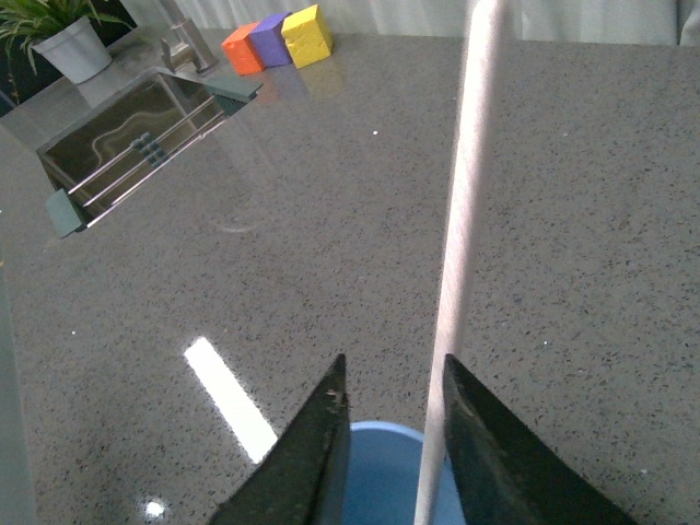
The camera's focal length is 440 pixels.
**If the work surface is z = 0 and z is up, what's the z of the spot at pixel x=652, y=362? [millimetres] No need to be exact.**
It's 0 millimeters up.

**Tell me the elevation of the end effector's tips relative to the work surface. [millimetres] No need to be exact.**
The tips are 157 millimeters up.

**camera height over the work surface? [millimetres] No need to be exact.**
The camera is at 242 millimeters.

